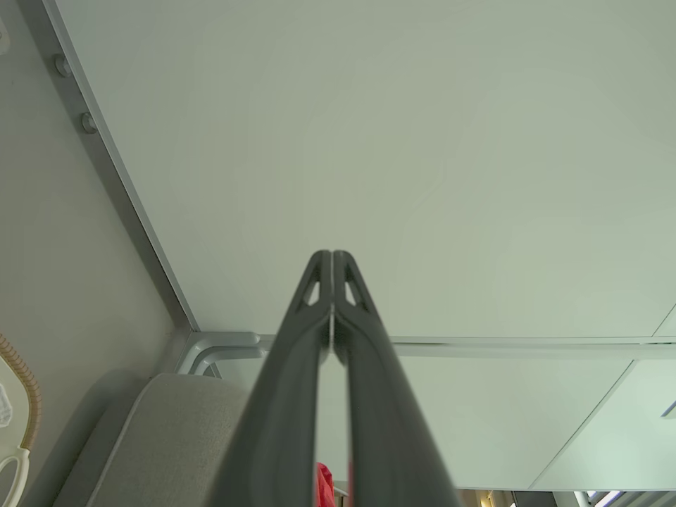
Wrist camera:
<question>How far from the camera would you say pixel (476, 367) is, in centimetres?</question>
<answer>About 90.4 centimetres from the camera.</answer>
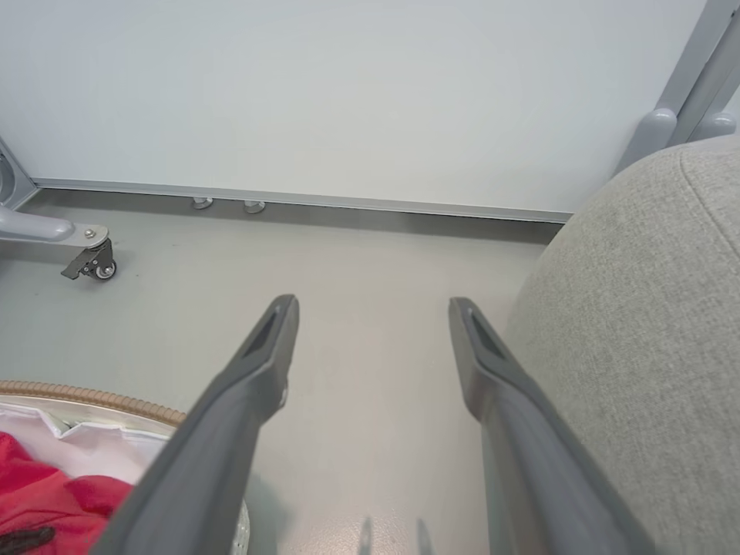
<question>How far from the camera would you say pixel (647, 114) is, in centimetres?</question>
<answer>About 43.7 centimetres from the camera.</answer>
